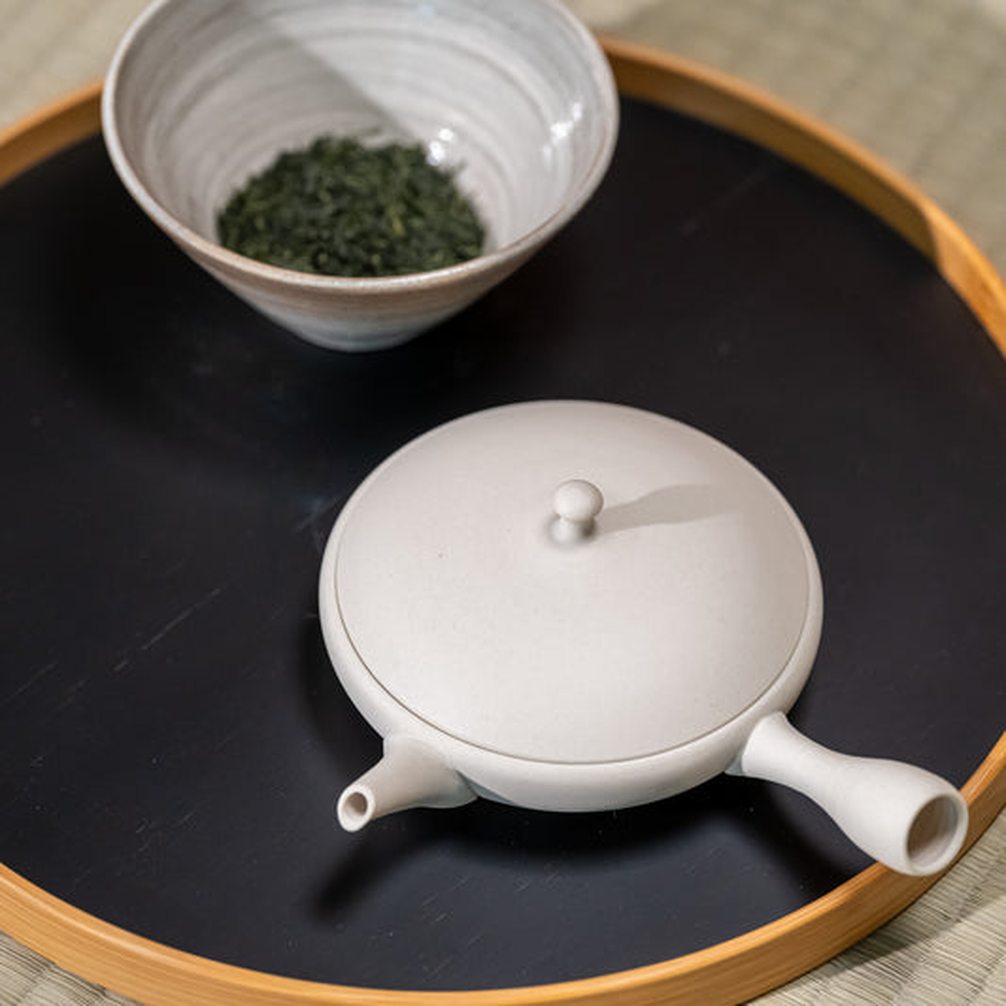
the spot at pixel [397, 195] z-depth (cm): 68.6
z offset the dried tea leaf pile at [352, 212] from the lid knob at [576, 510] (cm): 13.4
the white ceramic teapot at [593, 629] camera distance (cm): 55.2
depth at the teapot spout (cm): 54.2
the white ceramic teapot at [593, 629] / the spot at pixel [701, 85] distance (cm): 25.6
